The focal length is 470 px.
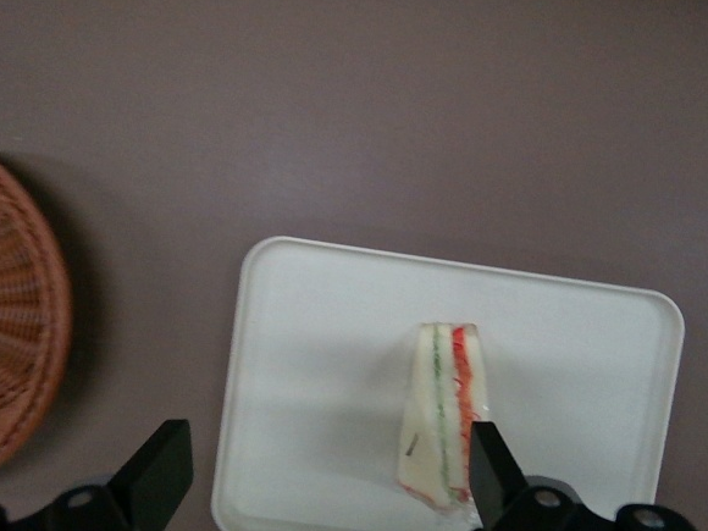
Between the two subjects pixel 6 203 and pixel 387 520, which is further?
pixel 387 520

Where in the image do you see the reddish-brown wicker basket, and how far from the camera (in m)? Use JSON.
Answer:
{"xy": [12, 331], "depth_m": 0.399}

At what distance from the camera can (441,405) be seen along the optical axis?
39.9cm

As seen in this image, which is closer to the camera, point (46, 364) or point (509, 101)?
point (46, 364)

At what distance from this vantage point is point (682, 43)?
39.4 centimetres

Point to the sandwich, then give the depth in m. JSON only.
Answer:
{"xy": [442, 416], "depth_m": 0.398}

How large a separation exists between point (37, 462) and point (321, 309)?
279mm

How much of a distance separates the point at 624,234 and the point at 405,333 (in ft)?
0.676

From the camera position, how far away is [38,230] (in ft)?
1.149

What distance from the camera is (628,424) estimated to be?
39.9 centimetres

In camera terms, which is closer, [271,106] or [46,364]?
[46,364]

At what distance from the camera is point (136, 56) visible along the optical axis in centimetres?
40.7

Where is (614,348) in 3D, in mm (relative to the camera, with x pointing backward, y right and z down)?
(-398, 225, 72)

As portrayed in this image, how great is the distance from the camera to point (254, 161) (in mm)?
406

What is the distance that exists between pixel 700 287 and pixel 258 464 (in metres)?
0.411

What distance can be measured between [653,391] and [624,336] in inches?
2.17

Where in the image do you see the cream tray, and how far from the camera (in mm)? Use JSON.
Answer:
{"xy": [330, 343], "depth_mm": 405}

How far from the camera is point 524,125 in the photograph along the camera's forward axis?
0.399 metres

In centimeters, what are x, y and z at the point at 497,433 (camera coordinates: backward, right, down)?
(-13.0, 4.0, 4.7)

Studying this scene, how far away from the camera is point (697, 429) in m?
0.398
